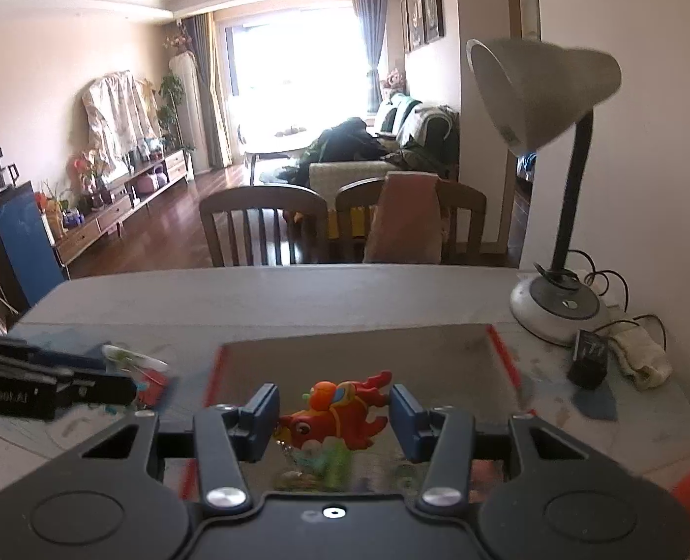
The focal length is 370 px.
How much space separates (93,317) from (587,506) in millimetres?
756

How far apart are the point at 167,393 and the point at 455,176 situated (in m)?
1.892

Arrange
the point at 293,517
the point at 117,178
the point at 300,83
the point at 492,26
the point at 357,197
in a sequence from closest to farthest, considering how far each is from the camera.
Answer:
1. the point at 293,517
2. the point at 357,197
3. the point at 492,26
4. the point at 117,178
5. the point at 300,83

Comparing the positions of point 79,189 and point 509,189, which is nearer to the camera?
point 509,189

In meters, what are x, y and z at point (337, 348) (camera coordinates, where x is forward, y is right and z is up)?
(0.353, -0.007, -0.067)

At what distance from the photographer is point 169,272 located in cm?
70.3

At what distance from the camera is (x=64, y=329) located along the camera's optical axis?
557 mm

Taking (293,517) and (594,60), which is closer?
(293,517)

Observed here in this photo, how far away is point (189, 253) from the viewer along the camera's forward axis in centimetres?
251.4

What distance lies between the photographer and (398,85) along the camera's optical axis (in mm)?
4043

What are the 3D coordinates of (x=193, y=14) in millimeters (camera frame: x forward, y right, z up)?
(3338, -1810, 3317)

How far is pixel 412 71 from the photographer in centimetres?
327.6

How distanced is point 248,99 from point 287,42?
3.034ft

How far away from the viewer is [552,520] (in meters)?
0.043

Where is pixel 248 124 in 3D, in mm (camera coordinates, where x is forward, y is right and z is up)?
(4452, -1263, 2088)

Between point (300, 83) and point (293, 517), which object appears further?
point (300, 83)

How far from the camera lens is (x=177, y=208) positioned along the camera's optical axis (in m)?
3.486

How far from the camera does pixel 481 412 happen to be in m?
0.357

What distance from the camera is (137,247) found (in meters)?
2.744

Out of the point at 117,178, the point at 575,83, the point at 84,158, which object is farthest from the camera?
the point at 117,178

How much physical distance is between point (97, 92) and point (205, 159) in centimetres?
194.7

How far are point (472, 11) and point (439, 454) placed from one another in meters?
2.106

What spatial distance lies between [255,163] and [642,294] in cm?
342.9
